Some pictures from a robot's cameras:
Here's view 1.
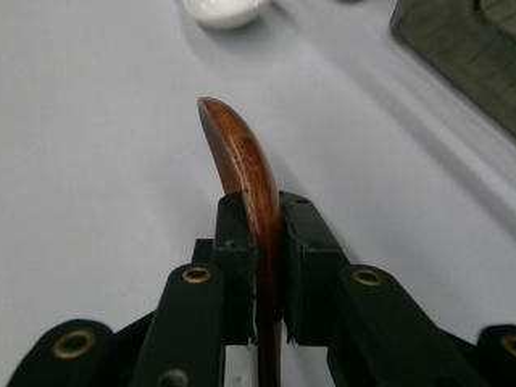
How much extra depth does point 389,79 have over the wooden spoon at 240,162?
7.4 centimeters
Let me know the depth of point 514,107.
14.0 centimeters
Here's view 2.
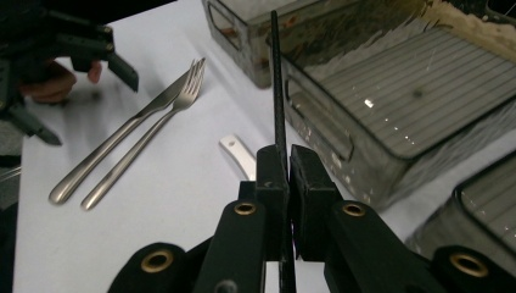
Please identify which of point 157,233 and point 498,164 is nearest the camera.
Point 498,164
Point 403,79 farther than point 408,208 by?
8.3 centimeters
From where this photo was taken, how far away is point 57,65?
29.0 centimeters
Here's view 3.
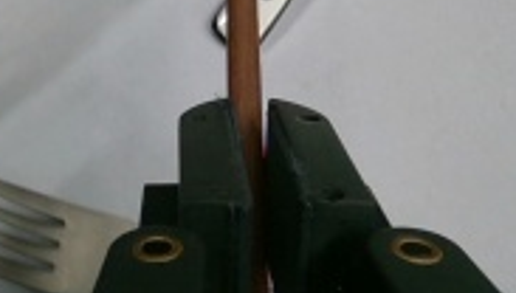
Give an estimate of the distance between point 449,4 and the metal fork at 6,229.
17.3 centimeters
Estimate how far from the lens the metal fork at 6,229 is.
15.1 centimeters
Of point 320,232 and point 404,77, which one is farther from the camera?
Point 404,77
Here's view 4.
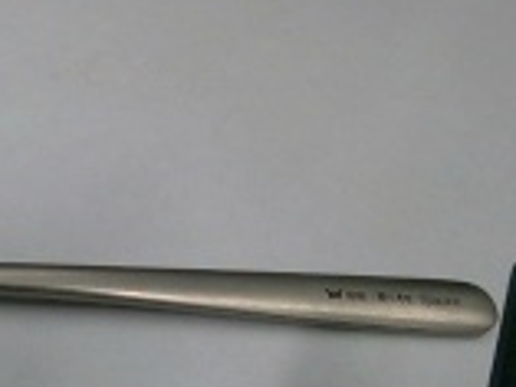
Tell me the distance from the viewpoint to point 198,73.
19.3 centimeters
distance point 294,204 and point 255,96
3.7 centimeters
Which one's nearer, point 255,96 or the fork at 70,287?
The fork at 70,287
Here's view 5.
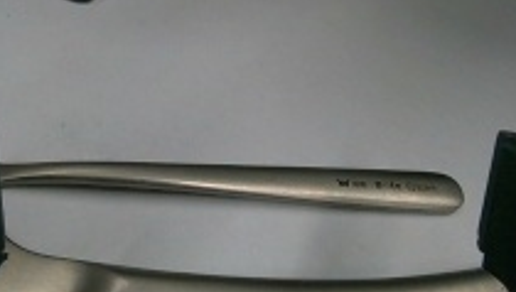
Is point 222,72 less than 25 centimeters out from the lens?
Yes
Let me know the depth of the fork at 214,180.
14.6 centimeters
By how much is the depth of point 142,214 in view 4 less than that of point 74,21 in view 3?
3.2 centimeters
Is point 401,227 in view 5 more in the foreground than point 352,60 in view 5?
Yes
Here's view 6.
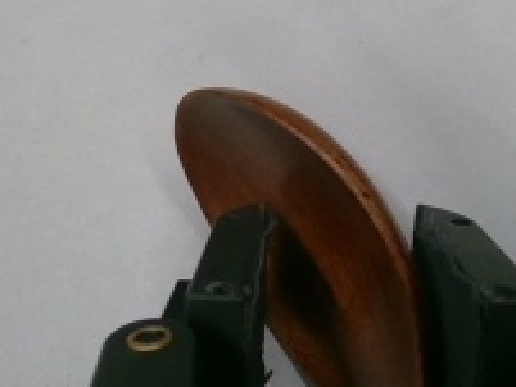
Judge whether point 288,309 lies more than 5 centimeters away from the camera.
Yes
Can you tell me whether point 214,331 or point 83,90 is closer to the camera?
Point 214,331
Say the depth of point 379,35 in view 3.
21.7 centimeters
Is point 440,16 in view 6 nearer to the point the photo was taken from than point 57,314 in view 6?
No
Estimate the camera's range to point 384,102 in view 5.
18.4 centimeters
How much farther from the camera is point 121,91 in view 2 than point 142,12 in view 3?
13.7 centimeters
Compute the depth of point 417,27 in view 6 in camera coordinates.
13.5 centimeters
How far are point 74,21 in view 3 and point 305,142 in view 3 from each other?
12.4 centimeters
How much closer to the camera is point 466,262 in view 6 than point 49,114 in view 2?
25.1 centimeters
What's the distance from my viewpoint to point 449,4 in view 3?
23.2 centimeters
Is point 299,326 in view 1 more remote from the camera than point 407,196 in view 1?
No
